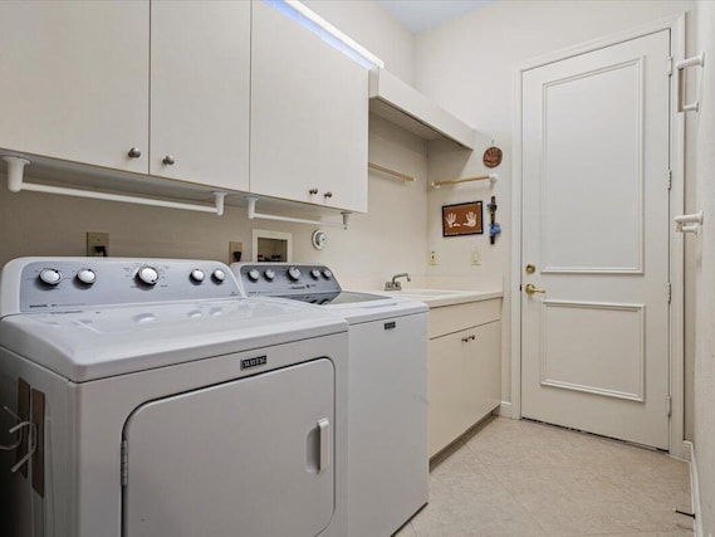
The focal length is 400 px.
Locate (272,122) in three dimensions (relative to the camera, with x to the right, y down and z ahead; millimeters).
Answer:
(-347, -590, 1607)

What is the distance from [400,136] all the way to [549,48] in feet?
3.68

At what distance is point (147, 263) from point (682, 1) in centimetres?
304

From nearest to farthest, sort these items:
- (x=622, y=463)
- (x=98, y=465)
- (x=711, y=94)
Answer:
(x=98, y=465), (x=711, y=94), (x=622, y=463)

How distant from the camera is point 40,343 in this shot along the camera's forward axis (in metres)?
0.78

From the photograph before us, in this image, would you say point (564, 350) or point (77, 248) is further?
point (564, 350)

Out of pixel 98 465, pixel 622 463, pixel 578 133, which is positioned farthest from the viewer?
pixel 578 133

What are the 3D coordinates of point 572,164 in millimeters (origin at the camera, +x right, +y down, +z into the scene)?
(1379, -670, 2586)

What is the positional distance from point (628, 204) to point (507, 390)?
1.42m

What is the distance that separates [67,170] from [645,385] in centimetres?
296

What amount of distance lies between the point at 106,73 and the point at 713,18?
5.83ft

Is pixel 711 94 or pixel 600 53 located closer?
pixel 711 94

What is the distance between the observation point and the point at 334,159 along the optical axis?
75.9 inches

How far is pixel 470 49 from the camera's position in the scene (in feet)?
9.93

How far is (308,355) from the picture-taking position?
1.11 meters

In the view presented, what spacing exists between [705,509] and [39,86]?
238 centimetres

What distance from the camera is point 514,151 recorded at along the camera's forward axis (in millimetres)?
2804

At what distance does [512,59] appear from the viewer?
285 centimetres

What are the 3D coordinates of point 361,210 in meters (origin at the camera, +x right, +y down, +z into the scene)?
(0.02, -0.31, 2.11)

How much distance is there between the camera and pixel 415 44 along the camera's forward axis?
3.31m

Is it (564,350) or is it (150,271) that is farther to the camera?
(564,350)

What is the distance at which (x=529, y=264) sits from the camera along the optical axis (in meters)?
2.74

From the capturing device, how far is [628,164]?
7.85ft
